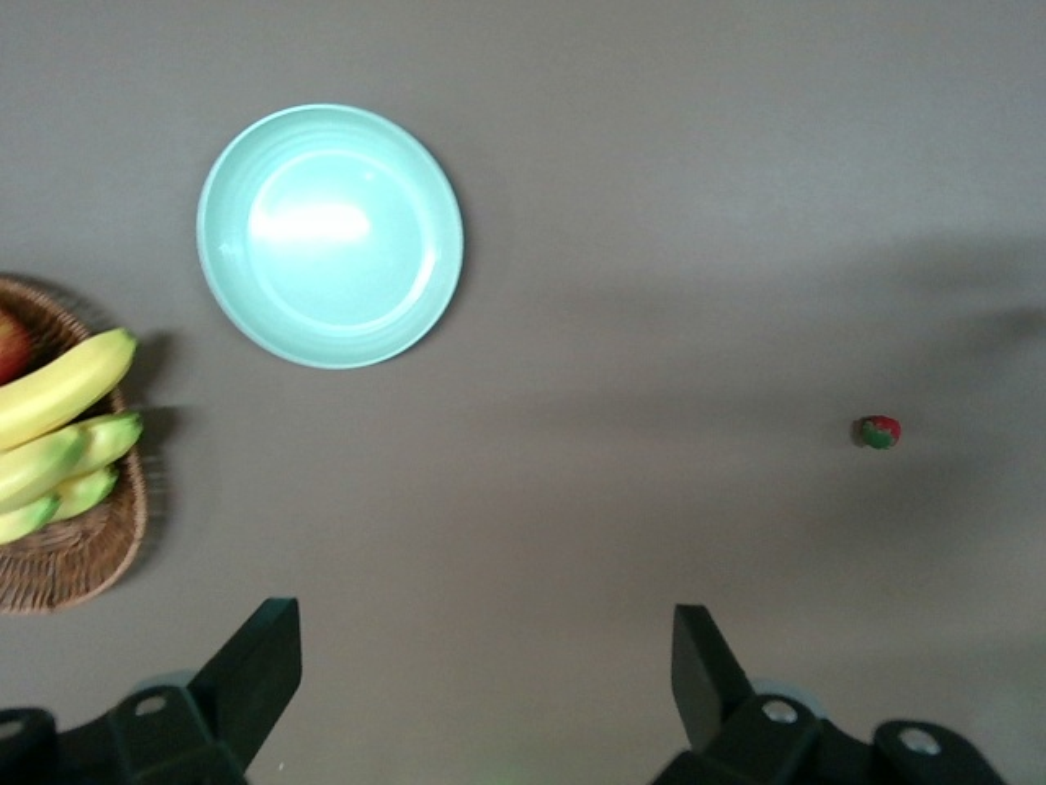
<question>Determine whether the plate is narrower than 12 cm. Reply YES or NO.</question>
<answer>NO</answer>
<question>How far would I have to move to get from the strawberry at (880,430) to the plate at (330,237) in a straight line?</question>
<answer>The strawberry and the plate sit about 51.3 cm from each other.</answer>
